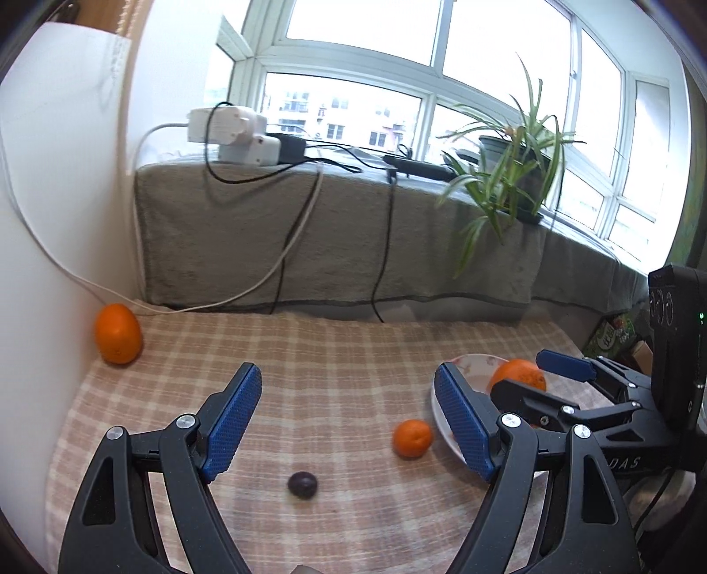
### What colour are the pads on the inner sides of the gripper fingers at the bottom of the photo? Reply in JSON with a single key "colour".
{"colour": "blue"}

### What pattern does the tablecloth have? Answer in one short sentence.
The tablecloth has a checked pattern of crossing stripes.

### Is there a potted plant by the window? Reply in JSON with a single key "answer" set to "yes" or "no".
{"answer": "yes"}

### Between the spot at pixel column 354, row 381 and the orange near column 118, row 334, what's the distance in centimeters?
Roughly 27.7 centimeters.

